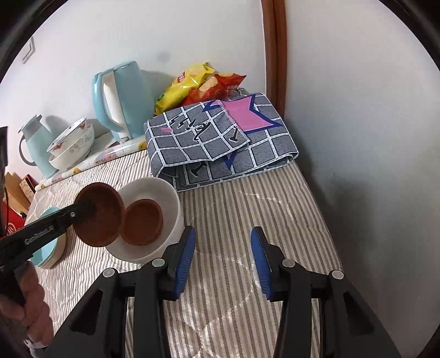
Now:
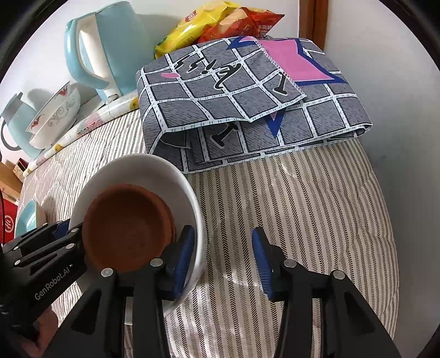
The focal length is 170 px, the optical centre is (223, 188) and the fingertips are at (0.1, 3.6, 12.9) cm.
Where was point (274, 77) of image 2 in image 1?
[230, 130]
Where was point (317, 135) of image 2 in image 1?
[256, 165]
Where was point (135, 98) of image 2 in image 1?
[143, 142]
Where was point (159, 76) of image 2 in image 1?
[159, 130]
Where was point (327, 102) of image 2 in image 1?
[264, 142]
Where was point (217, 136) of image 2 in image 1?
[194, 170]
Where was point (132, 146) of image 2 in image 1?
[140, 175]
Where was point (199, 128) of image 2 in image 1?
[183, 165]
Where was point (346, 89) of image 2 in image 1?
[281, 131]
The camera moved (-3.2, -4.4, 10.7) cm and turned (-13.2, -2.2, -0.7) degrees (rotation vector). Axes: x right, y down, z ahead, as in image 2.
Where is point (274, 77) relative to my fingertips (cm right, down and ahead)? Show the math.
Match in image 1: (230, 130)
Lens distortion: too large to triangulate
Estimated depth ≈ 15.6 cm
Right of the camera ≈ 5.8 cm
Down from the camera ≈ -12.5 cm
Offset = (right, down, depth) - fingertips = (5.8, -12.5, 15.6) - (0.1, 3.6, 12.9) = (5.7, -16.1, 2.7) cm
Between the fingers? no
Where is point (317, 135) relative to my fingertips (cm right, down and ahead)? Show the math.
Match in image 1: (256, 165)
Lens distortion: too large to triangulate
Estimated depth ≈ 15.3 cm
Right of the camera ≈ 9.9 cm
Down from the camera ≈ -5.6 cm
Offset = (right, down, depth) - fingertips = (9.9, -5.6, 15.3) - (0.1, 3.6, 12.9) = (9.8, -9.2, 2.4) cm
Between the fingers? no
